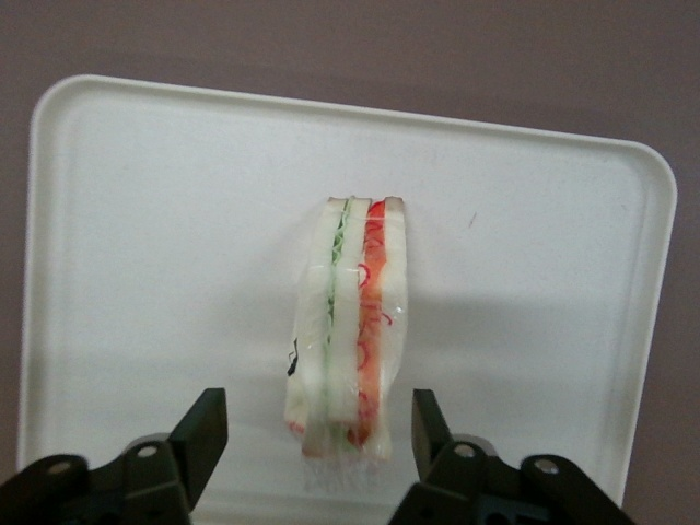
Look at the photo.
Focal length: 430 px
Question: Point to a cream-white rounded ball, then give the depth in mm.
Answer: There isn't a cream-white rounded ball in this view.

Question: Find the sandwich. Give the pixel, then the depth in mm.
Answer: (347,333), 178 millimetres

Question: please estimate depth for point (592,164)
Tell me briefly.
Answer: Roughly 258 millimetres from the viewpoint.

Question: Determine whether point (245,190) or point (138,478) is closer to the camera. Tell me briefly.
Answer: Pretty sure it's point (138,478).

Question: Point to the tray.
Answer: (143,230)

